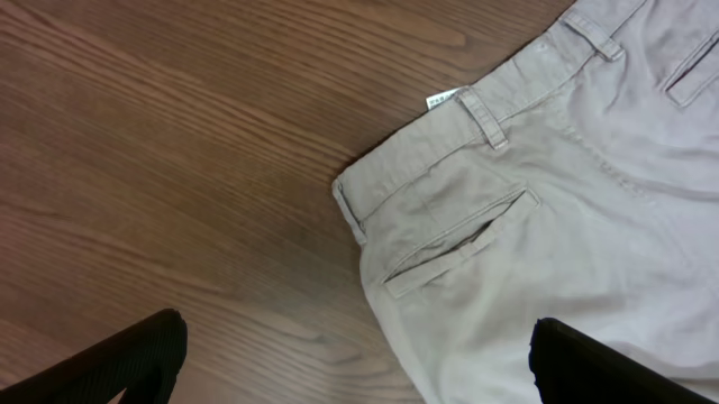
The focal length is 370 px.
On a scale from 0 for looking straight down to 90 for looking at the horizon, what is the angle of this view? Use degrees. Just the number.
6

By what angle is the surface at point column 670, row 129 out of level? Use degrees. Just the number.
0

